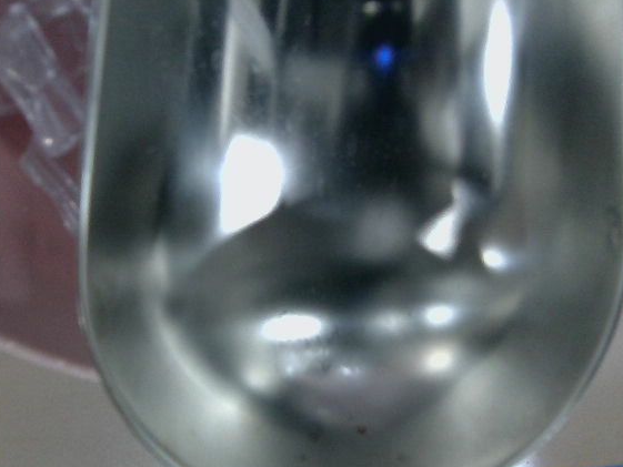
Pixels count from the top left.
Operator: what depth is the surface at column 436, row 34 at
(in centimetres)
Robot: 10cm
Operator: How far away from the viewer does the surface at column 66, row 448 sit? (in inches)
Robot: 12in
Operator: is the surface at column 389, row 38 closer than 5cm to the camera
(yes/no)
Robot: no
